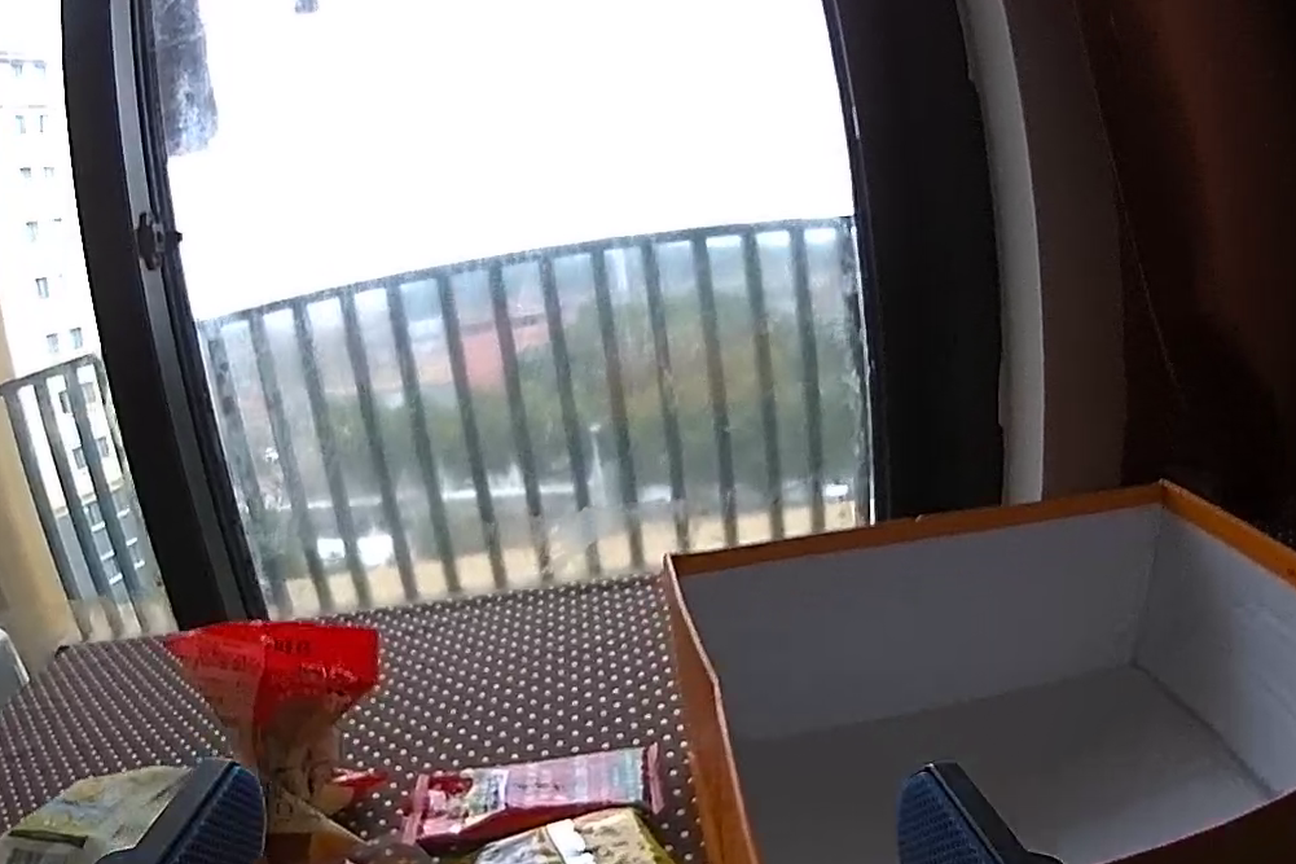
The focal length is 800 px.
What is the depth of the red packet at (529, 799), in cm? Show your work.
True size ≈ 12.9 cm
Endpoints: (405, 816), (661, 783)
Size in the image = √((661 - 405)² + (816 - 783)²) = 258 px
Distance from the camera = focal length × true size / size in the image = 800 × 12.9 / 258 = 40.0 cm
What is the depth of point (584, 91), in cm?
68.7
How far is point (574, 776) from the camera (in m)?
0.388
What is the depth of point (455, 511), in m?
0.876
